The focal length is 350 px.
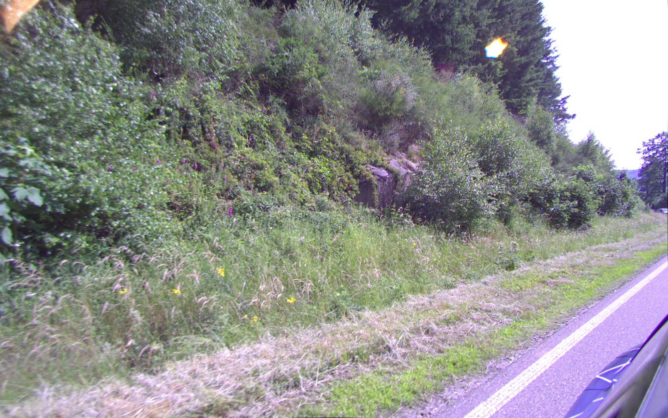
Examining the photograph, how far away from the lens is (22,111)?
4082 mm

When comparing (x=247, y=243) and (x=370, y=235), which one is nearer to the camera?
(x=247, y=243)

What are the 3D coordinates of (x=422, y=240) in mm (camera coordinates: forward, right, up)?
(8494, 2282, -839)

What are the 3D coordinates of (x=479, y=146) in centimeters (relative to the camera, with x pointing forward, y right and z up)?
(1318, 572, 215)

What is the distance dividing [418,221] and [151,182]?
24.9 feet

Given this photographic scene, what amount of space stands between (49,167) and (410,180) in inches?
382

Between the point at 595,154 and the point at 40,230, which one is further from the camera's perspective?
the point at 595,154

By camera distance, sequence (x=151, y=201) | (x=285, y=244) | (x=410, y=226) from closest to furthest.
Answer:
1. (x=151, y=201)
2. (x=285, y=244)
3. (x=410, y=226)

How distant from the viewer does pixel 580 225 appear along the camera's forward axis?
54.1ft

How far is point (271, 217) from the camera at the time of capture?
23.9 feet

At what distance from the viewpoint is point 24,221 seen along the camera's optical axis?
13.2 feet

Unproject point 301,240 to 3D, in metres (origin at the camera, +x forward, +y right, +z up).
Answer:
(6.65, -0.55, -0.65)

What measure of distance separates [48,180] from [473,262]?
8653 millimetres

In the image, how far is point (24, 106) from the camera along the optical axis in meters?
4.42

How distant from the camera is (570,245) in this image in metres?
11.9

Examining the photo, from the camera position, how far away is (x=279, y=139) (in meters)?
9.83

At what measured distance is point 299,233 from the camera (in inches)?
252

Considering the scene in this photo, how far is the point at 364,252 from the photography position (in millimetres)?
7495

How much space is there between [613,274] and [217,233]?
8549 millimetres

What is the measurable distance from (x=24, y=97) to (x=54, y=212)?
144 centimetres

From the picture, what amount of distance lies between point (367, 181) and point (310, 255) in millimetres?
4214

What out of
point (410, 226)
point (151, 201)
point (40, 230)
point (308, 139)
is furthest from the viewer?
point (308, 139)
